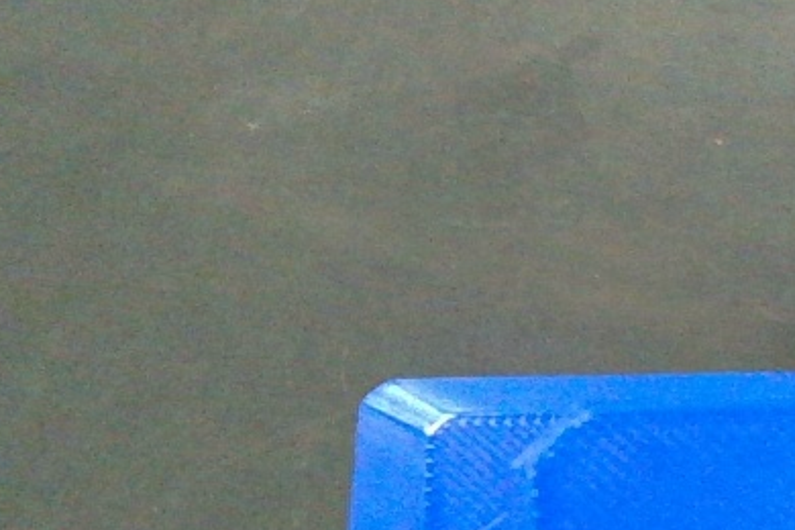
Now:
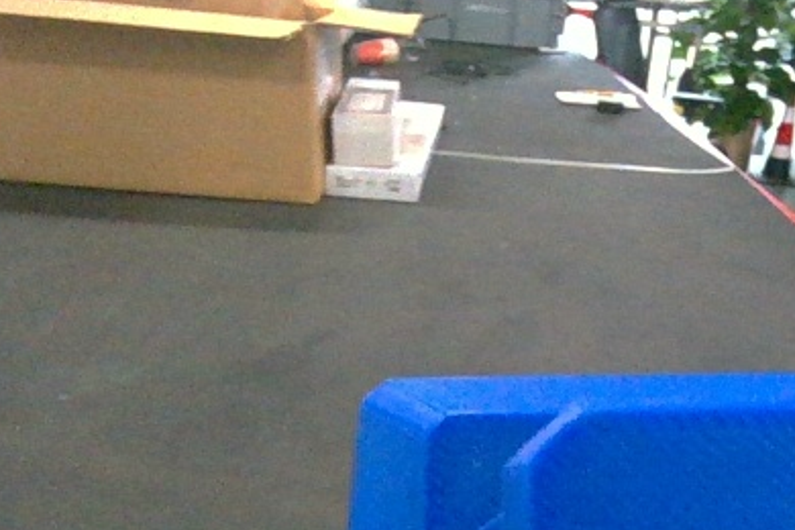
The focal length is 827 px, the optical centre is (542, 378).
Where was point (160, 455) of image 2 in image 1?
[393, 213]
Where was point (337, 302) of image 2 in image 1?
[593, 2]
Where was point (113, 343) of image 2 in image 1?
[307, 53]
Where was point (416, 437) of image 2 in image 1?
moved
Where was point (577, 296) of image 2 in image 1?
out of view
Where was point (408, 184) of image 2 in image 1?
out of view
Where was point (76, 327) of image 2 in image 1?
[258, 31]
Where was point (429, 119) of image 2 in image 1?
out of view
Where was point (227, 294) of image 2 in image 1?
out of view
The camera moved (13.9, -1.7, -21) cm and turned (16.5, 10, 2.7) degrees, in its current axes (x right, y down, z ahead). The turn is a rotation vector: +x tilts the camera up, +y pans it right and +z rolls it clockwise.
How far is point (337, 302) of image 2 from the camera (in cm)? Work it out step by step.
In image 1: (593, 2)
Lens distortion: small
Without the rotation = (593, 2) rotated by (-16.5, -10, -2.7) degrees = (438, 263)
Shift in x = 438 − 337 = 101 px
Pixels from centre = 438 − 542 = -104 px
Depth = (focal length × move right − pixels from centre × move ahead) ÷ shift = (827 × 13.9 − (-104) × (-21)) ÷ 101 = (11495.3 − 2184) ÷ 101 = 9311.3 ÷ 101 = 92.2 cm
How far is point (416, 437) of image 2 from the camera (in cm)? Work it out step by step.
In image 1: it moved, so can't triangulate
Depth ≈ 6.5 cm
